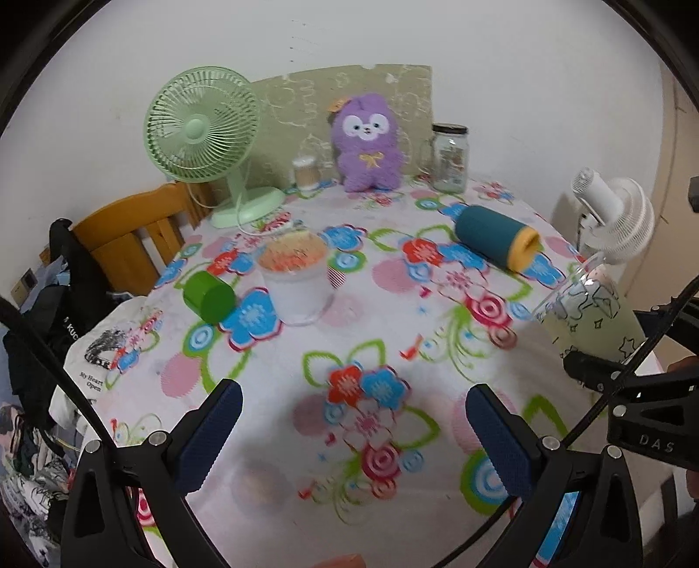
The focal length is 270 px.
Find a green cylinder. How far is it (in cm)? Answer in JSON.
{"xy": [207, 294], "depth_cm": 25.9}
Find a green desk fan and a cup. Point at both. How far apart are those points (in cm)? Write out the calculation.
Green desk fan: pixel (202, 121), depth: about 29.8 cm
Cup: pixel (292, 263), depth: about 23.5 cm
Offset in the image plane: about 31.0 cm
Depth offset = 29.8 - 23.5 = 6.3 cm
Total distance = sqrt(offset in the image plane^2 + depth offset^2) = sqrt(31.0^2 + 6.3^2) = 31.6 cm
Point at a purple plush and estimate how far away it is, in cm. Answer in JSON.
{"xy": [365, 129], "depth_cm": 44.9}
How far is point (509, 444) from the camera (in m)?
0.069
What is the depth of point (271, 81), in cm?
41.7
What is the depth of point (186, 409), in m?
0.206
